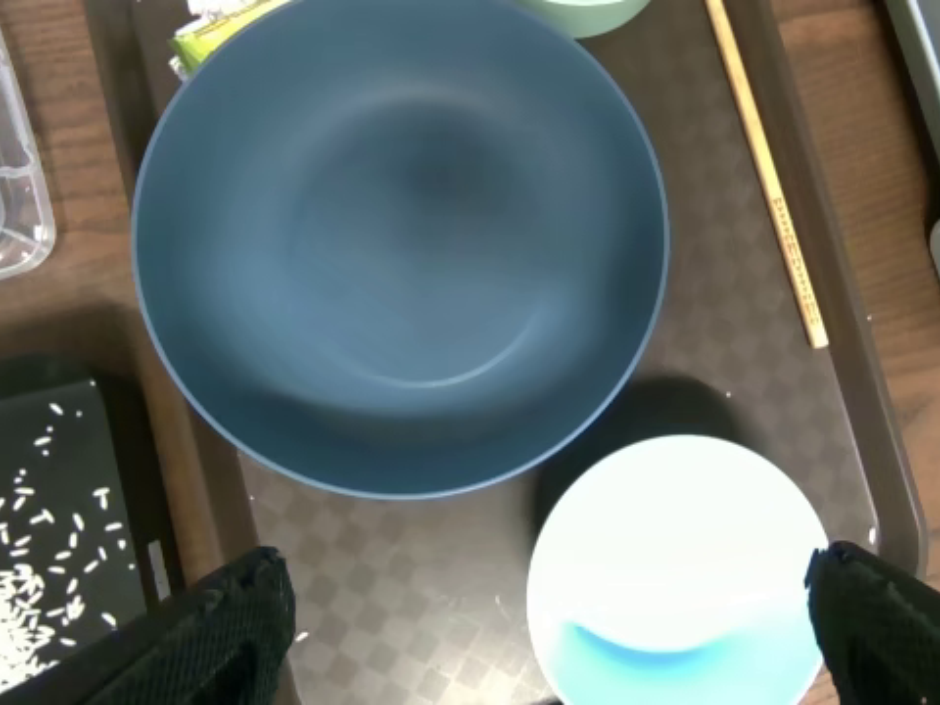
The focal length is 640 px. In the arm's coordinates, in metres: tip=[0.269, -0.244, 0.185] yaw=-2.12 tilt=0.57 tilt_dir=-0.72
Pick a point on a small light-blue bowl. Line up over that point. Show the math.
Small light-blue bowl: at (678, 568)
Going straight down, the gripper lands at: (502, 486)
Gap right in the image ≈ 0.081 m
Gap up in the image ≈ -0.041 m
Image right, in the arm's axes = (cos(yaw), sin(yaw)) = (cos(-2.12), sin(-2.12)) = (-0.522, -0.853)
Image up, in the arm's axes = (-sin(yaw), cos(yaw)) = (0.853, -0.522)
Move = gap right × image right + gap up × image up = 0.081 × (-0.522, -0.853) + (-0.041) × (0.853, -0.522) = (-0.077, -0.048) m
Target = tip + move = (0.269, -0.244) + (-0.077, -0.048) = (0.192, -0.292) m
Distance to move = √((-0.077)² + (-0.048)²) = 0.091 m
Lined up before moving (within 0.02 m)? 0.091 ≥ 0.02, so no
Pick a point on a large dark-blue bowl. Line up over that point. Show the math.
Large dark-blue bowl: at (398, 247)
Going straight down, the gripper lands at: (502, 486)
Gap right in the image ≈ -0.046 m
Gap up in the image ≈ 0.101 m
Image right, in the arm's axes = (cos(yaw), sin(yaw)) = (cos(-2.12), sin(-2.12)) = (-0.522, -0.853)
Image up, in the arm's axes = (-sin(yaw), cos(yaw)) = (0.853, -0.522)
Move = gap right × image right + gap up × image up = -0.046 × (-0.522, -0.853) + 0.101 × (0.853, -0.522) = (0.110, -0.013) m
Target = tip + move = (0.269, -0.244) + (0.110, -0.013) = (0.379, -0.257) m
Distance to move = √(0.110² + (-0.013)²) = 0.111 m
Lined up before moving (within 0.02 m)? 0.111 ≥ 0.02, so no
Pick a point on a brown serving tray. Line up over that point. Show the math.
Brown serving tray: at (702, 294)
Going straight down, the gripper lands at: (502, 486)
Gap right in the image ≈ 0.093 m
Gap up in the image ≈ 0.084 m
Image right, in the arm's axes = (cos(yaw), sin(yaw)) = (cos(-2.12), sin(-2.12)) = (-0.522, -0.853)
Image up, in the arm's axes = (-sin(yaw), cos(yaw)) = (0.853, -0.522)
Move = gap right × image right + gap up × image up = 0.093 × (-0.522, -0.853) + 0.084 × (0.853, -0.522) = (0.023, -0.123) m
Target = tip + move = (0.269, -0.244) + (0.023, -0.123) = (0.292, -0.367) m
Distance to move = √(0.023² + (-0.123)²) = 0.125 m
Lined up before moving (within 0.02 m)? 0.125 ≥ 0.02, so no
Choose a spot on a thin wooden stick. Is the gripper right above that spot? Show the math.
Thin wooden stick: at (764, 167)
Going straight down, the gripper lands at: (502, 486)
Gap right in the image ≈ 0.123 m
Gap up in the image ≈ 0.144 m
Image right, in the arm's axes = (cos(yaw), sin(yaw)) = (cos(-2.12), sin(-2.12)) = (-0.522, -0.853)
Image up, in the arm's axes = (-sin(yaw), cos(yaw)) = (0.853, -0.522)
Move = gap right × image right + gap up × image up = 0.123 × (-0.522, -0.853) + 0.144 × (0.853, -0.522) = (0.059, -0.180) m
Target = tip + move = (0.269, -0.244) + (0.059, -0.180) = (0.328, -0.424) m
Distance to move = √(0.059² + (-0.180)²) = 0.189 m
Lined up (within 0.02 m)? 0.189 ≥ 0.02, so no
